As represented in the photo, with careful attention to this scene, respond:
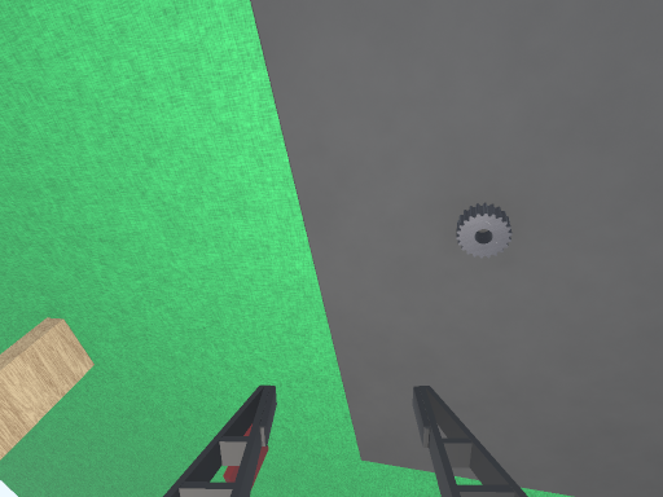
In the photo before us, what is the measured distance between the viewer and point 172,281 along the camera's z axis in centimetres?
165.2

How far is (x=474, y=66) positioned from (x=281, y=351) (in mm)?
1561

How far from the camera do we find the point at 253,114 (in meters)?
1.158

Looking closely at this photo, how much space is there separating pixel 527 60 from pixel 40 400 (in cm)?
242.6

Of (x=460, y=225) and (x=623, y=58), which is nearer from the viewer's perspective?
(x=623, y=58)

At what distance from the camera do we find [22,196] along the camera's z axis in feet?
5.333

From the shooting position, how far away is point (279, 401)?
6.258 feet

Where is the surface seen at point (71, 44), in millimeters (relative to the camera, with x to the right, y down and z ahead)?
(-786, -617, 1199)

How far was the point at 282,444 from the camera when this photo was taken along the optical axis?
2110 millimetres

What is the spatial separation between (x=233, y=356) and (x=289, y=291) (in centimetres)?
54.0

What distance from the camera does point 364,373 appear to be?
48.7 cm

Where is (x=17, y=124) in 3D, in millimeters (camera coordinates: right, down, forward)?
(-1132, -446, 1428)

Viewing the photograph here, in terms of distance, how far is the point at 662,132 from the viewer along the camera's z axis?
272mm

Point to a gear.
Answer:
[483,238]

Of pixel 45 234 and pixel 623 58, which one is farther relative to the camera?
pixel 45 234

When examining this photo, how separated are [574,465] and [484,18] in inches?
19.58

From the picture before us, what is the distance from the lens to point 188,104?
119.8 centimetres

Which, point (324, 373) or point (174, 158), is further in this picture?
point (324, 373)
